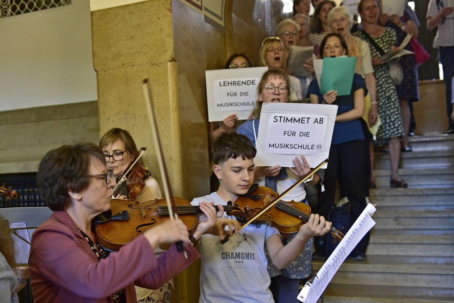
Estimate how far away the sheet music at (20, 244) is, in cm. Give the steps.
Edges: (18, 222), (26, 265)
True size ~ 20.6 cm
Size in pixels = sqrt((26 - 18)**2 + (265 - 222)**2) = 44 px
Focal length ~ 460 px
Distance = focal length * true size / size in pixels = 460 * 20.6 / 44 = 215.4 cm
